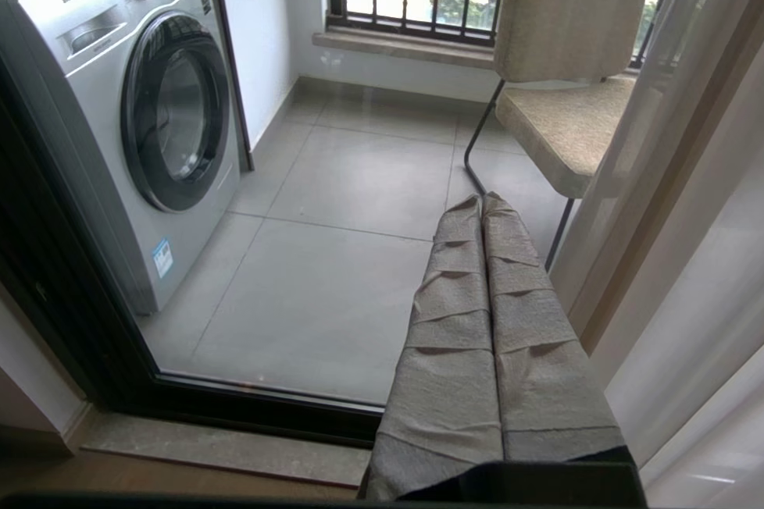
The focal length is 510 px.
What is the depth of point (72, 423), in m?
1.040
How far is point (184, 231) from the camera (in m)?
1.302
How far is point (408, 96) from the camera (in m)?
2.093
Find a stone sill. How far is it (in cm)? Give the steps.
Position in the image: (209, 446)
Opposite edges: (222, 468), (227, 430)
Span in pixels = √((227 − 222)² + (468 − 430)²) = 38 px
Physical span ≈ 7.6 cm
Distance from the camera = focal length × physical span / span in pixels = 510 × 7.6 / 38 = 102.0 cm
